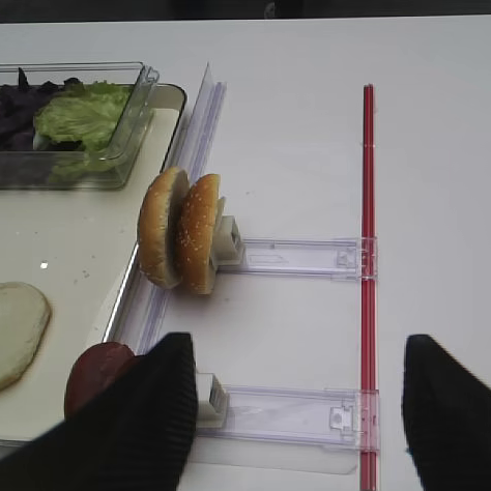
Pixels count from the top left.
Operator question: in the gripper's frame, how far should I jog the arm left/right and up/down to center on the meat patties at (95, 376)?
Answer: left: 12.1 cm; down: 12.4 cm
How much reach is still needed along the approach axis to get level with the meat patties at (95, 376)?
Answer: 14.7 cm
